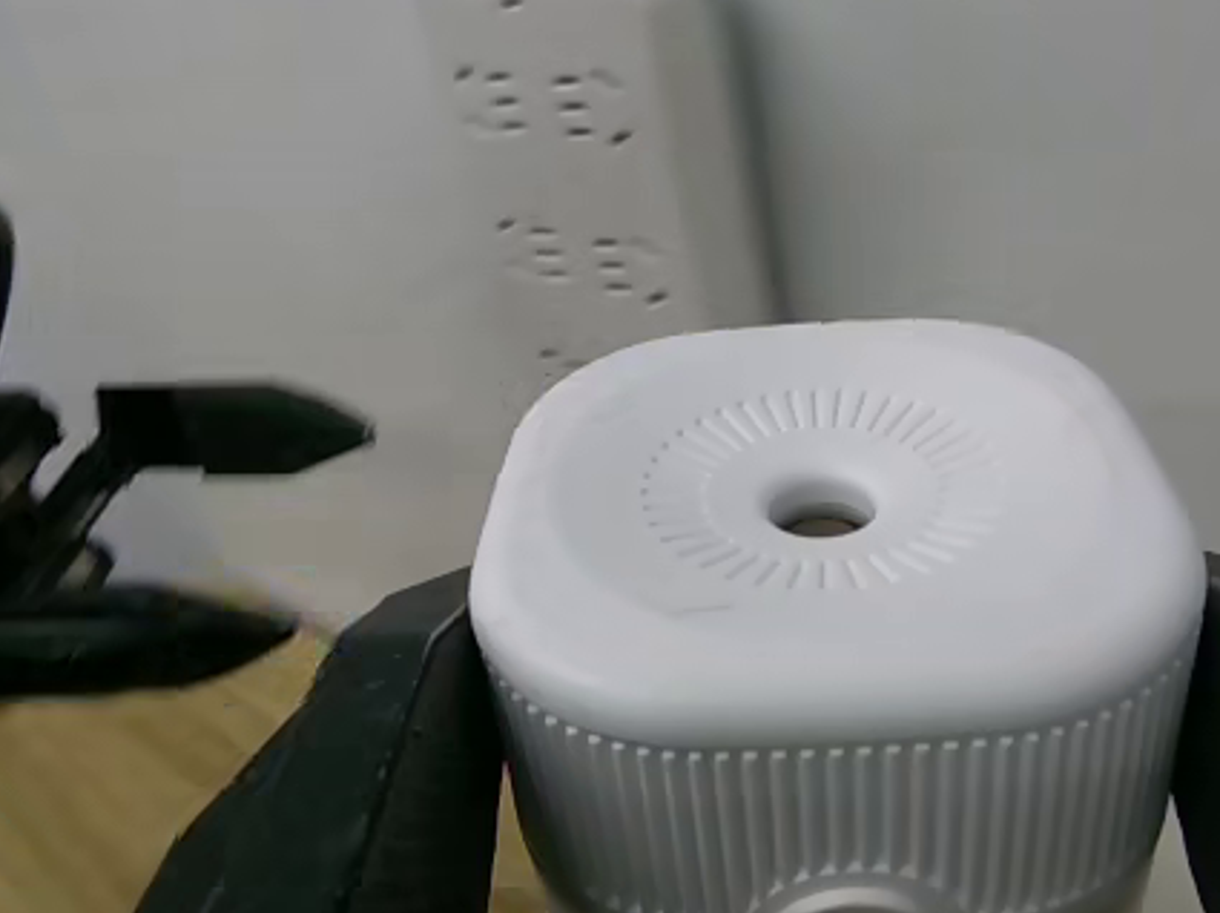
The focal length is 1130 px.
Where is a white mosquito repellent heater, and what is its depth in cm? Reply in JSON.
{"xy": [839, 595], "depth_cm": 7.7}
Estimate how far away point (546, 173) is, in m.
0.300
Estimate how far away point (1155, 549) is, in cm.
8.0
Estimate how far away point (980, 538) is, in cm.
8.2
